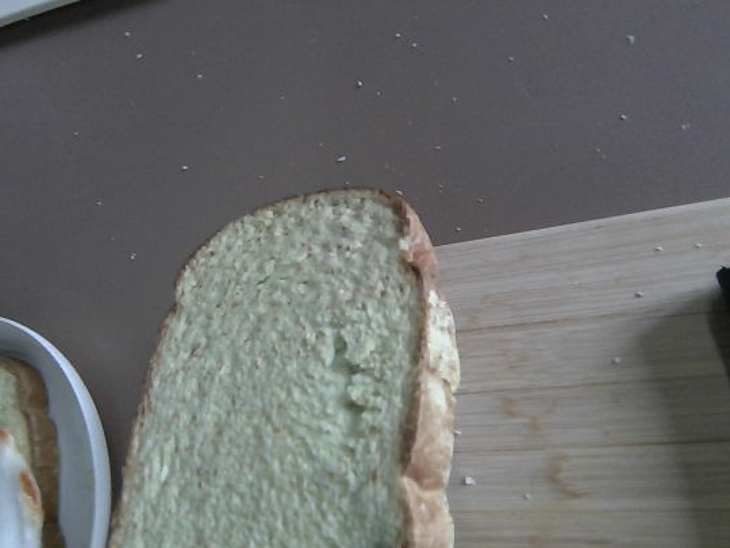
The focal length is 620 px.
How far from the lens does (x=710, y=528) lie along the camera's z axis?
224 mm

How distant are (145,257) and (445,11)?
208 mm

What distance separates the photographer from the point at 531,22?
0.294 m

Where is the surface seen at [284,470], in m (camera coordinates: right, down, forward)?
(-0.021, 0.052, 0.167)

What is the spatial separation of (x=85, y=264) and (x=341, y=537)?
0.273 metres

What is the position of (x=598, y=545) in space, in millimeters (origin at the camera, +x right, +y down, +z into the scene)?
(85, 99, 234)

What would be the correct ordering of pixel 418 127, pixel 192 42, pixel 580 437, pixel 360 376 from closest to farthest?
pixel 360 376 < pixel 580 437 < pixel 418 127 < pixel 192 42

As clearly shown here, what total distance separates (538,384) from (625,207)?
0.084 meters

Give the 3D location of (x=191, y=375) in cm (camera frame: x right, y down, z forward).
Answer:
(-5.4, 3.2, 19.4)

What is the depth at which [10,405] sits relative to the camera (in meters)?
0.337

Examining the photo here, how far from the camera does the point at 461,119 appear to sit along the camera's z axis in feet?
0.977

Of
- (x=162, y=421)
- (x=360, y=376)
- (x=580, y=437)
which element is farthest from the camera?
(x=580, y=437)

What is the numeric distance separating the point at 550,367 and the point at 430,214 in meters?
0.090

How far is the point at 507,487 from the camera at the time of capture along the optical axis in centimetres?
24.4

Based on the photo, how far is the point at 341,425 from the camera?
0.540ft

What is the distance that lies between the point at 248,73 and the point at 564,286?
0.686ft

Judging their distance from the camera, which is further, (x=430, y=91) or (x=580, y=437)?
(x=430, y=91)

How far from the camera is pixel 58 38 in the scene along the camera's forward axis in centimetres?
40.8

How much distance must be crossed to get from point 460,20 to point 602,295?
0.500ft

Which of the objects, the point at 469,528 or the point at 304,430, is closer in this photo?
the point at 304,430

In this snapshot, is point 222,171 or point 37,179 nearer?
point 222,171

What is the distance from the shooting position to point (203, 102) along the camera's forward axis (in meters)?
0.355

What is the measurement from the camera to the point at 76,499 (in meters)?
0.329
